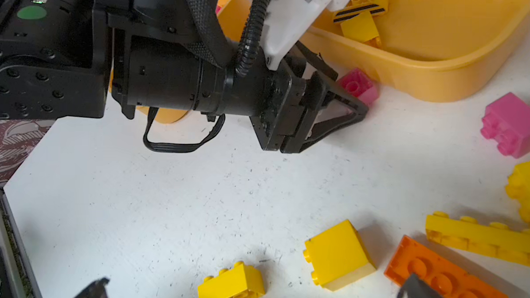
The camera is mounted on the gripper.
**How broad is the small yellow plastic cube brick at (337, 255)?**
4.0 centimeters

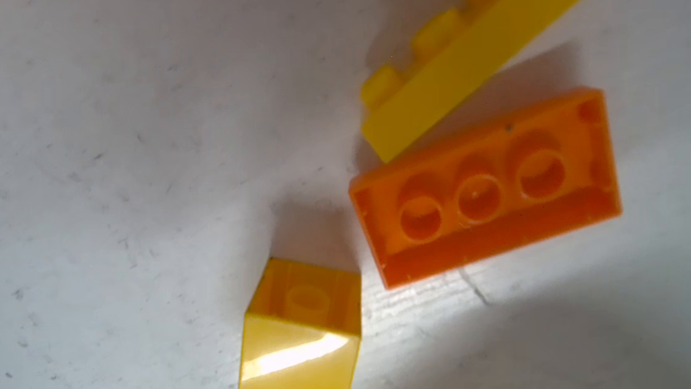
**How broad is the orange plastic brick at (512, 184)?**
3.3 centimeters

